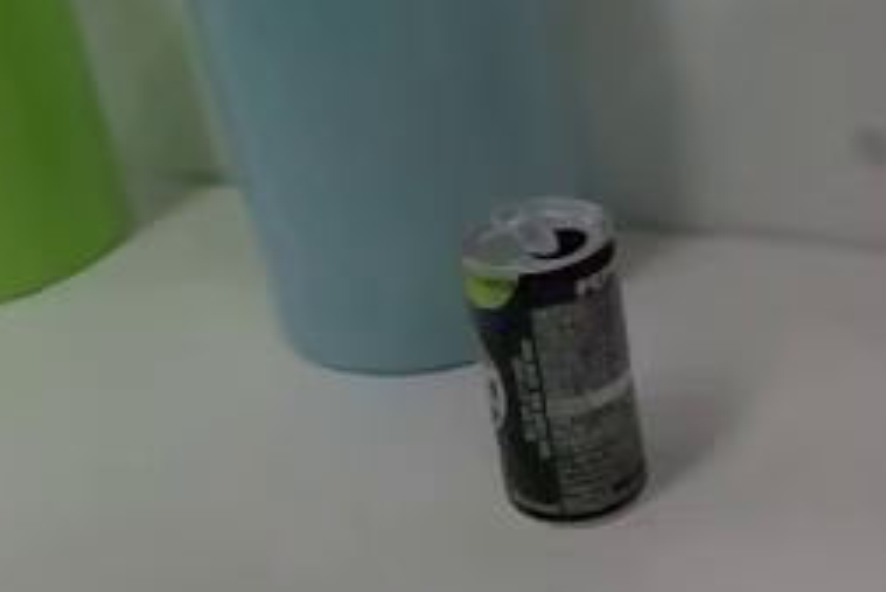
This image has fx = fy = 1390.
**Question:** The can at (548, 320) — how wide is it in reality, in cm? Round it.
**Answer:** About 5 cm.

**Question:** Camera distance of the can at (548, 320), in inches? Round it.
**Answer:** Approximately 17 in.

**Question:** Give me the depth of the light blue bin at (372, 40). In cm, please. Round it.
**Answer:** 53 cm, roughly.

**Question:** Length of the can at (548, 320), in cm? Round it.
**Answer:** Estimated 11 cm.

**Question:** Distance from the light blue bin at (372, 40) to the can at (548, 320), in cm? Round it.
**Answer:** Around 15 cm.

